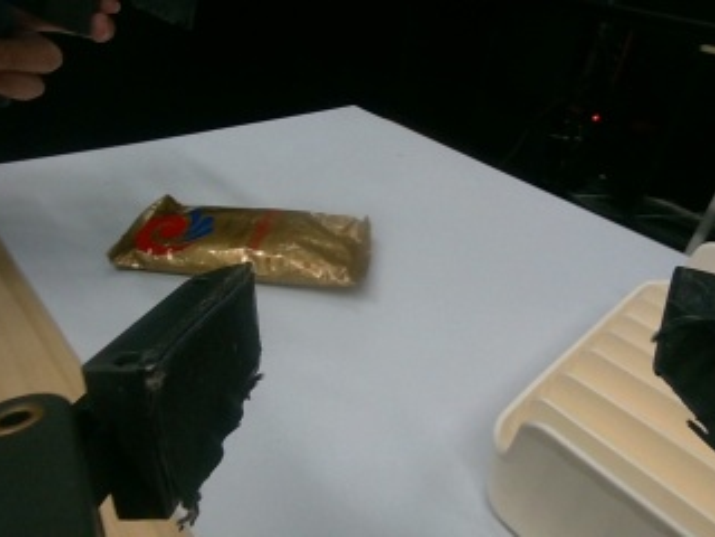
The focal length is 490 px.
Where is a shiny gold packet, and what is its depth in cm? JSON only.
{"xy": [304, 249], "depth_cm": 38.5}
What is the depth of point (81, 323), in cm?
32.6
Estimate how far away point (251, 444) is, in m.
0.269
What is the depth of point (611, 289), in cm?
43.7
